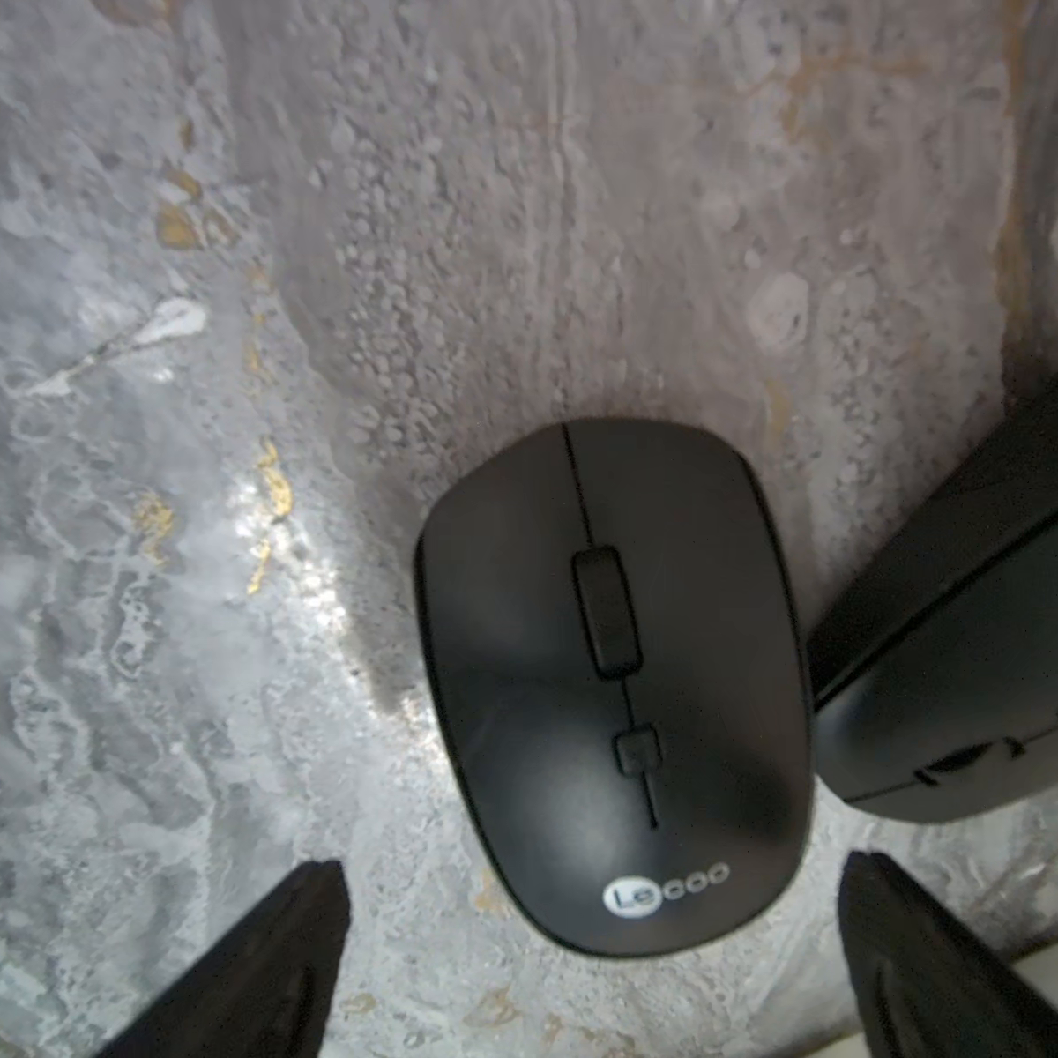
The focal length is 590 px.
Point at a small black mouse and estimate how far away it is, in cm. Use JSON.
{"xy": [616, 666], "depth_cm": 8.4}
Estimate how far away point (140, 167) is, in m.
0.07
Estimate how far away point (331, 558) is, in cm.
9.8
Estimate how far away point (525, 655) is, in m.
0.08
